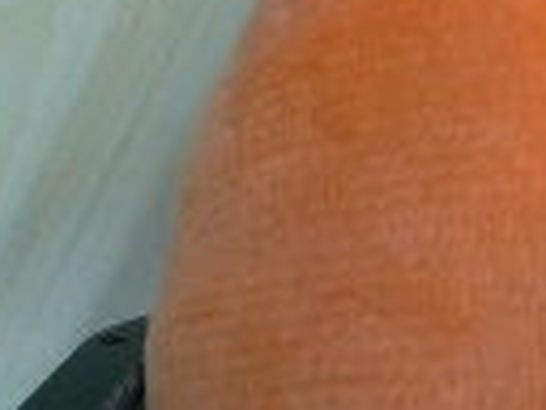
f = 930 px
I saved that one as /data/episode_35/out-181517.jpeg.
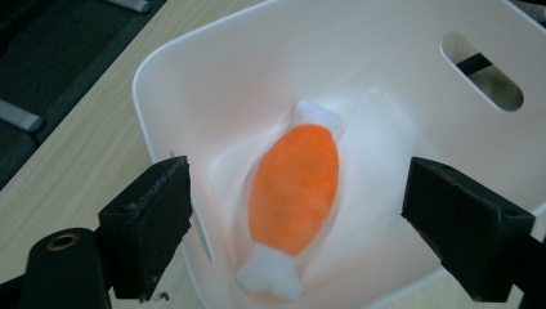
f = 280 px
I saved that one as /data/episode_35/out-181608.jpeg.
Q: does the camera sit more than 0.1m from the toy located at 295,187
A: Yes
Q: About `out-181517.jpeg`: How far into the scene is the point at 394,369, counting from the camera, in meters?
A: 0.065
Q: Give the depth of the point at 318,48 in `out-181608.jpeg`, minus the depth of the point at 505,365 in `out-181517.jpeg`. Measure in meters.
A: 0.197
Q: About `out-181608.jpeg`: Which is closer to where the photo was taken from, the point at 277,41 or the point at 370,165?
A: point at 277,41
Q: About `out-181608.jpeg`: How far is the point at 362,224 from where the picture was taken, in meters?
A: 0.274
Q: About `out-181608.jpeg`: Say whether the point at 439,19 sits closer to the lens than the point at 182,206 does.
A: No
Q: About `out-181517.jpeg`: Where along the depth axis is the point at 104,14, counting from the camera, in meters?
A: 0.184
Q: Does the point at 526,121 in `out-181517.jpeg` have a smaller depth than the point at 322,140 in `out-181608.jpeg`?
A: Yes
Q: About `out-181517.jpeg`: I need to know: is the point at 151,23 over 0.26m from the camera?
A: No
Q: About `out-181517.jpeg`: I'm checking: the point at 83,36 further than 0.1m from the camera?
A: Yes
